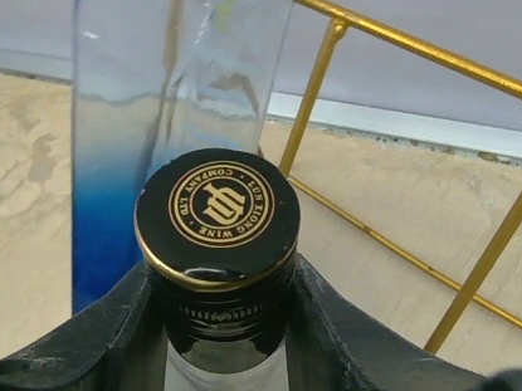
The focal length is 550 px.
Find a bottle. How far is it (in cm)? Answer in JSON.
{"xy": [183, 8], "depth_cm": 17.2}
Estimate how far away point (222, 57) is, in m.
0.187
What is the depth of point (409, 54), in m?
0.363
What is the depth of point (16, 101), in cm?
50.9
